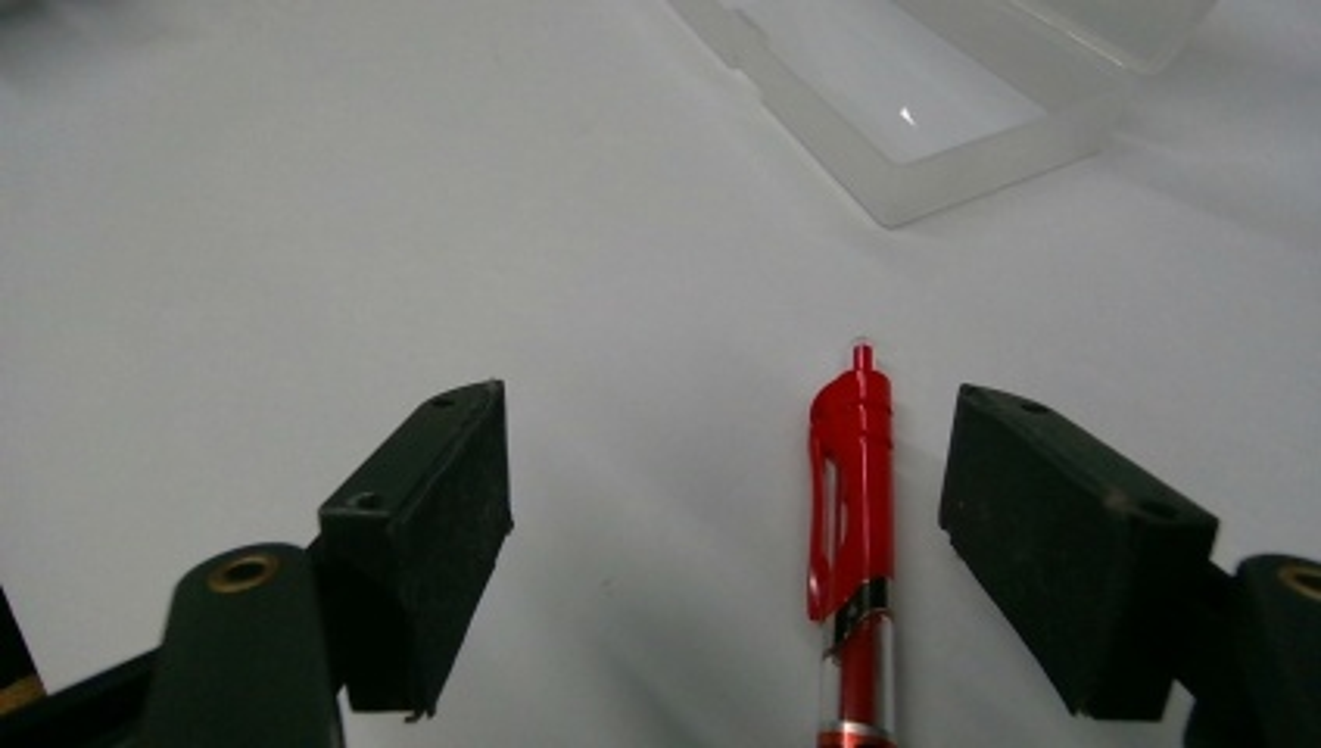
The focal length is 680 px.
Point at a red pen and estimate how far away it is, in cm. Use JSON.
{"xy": [852, 562], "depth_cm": 11.9}
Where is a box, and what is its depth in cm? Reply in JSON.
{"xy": [942, 98], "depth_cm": 20.6}
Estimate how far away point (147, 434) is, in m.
0.17
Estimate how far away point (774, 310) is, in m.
0.16
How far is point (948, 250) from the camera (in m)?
0.17
